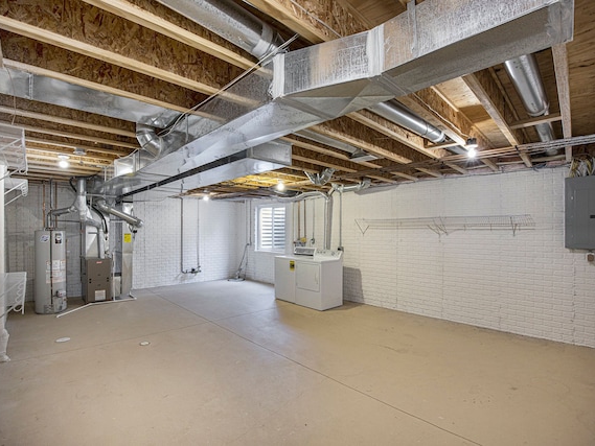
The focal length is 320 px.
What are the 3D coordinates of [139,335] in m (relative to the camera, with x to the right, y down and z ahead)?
(-1.98, 1.42, 4.02)

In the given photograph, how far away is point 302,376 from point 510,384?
1827mm

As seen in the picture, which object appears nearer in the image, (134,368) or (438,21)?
(438,21)

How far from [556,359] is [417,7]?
3.79 meters

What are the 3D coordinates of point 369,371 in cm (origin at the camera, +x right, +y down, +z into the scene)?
(69, 142, 308)

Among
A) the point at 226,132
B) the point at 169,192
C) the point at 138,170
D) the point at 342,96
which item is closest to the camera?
the point at 342,96

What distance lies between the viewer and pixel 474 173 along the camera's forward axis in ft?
14.7

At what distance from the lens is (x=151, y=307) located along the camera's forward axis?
542 centimetres

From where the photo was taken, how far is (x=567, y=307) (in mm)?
3785

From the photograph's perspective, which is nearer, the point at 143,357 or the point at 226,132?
the point at 226,132

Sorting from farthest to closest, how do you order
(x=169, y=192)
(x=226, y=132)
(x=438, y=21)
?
1. (x=169, y=192)
2. (x=226, y=132)
3. (x=438, y=21)

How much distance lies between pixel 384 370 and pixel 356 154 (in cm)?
232

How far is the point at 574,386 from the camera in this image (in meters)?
2.78

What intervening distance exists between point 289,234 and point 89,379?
4807mm

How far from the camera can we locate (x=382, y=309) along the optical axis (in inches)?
211

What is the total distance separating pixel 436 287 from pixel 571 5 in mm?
4449

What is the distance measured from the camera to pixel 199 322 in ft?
15.1

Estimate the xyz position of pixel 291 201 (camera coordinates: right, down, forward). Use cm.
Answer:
(-14, -48, 701)

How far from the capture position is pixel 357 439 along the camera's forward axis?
6.91 ft

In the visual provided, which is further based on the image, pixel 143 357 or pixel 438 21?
pixel 143 357

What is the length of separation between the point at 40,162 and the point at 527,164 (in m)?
5.92

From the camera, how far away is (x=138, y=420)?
230 centimetres

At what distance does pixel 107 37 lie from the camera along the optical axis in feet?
4.98
